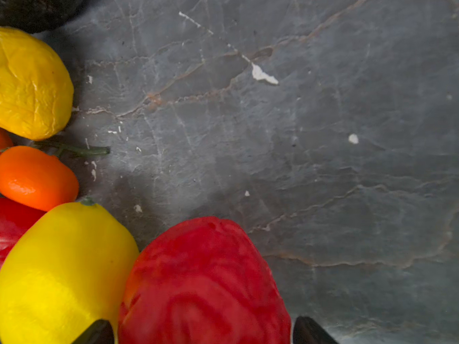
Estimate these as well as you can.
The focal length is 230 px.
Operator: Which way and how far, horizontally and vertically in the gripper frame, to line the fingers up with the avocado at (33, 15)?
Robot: Move 89 millimeters to the left and 116 millimeters up.
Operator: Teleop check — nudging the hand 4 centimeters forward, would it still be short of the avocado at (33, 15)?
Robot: yes
